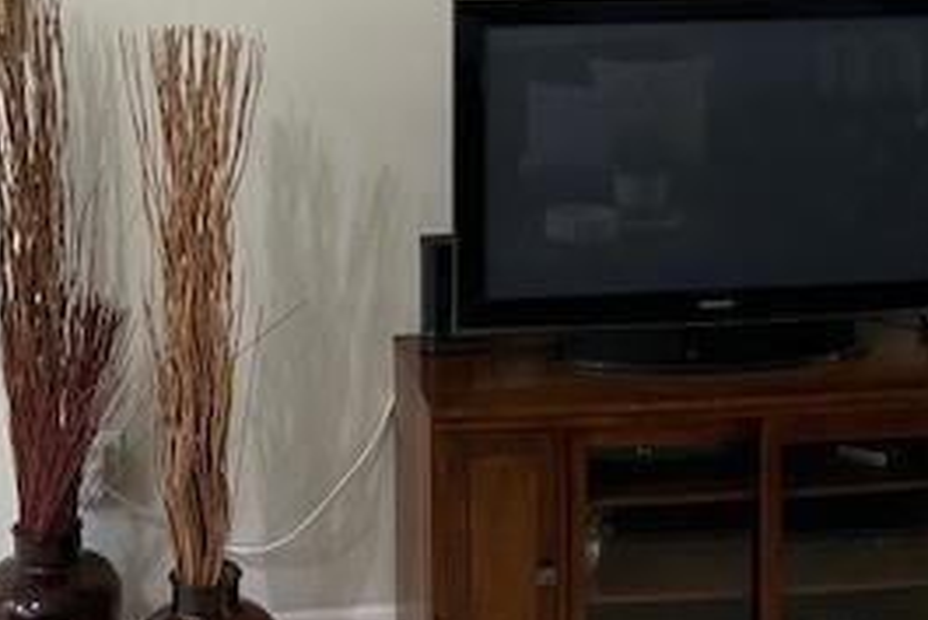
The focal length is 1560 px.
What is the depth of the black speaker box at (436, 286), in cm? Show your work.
Edges: (436, 232), (438, 340)
Physical size ~ 20.0 cm
Size in pixels = sqrt((438 - 436)**2 + (340 - 232)**2) = 108 px
Depth = focal length * physical size / size in pixels = 1560 * 20.0 / 108 = 288.9 cm
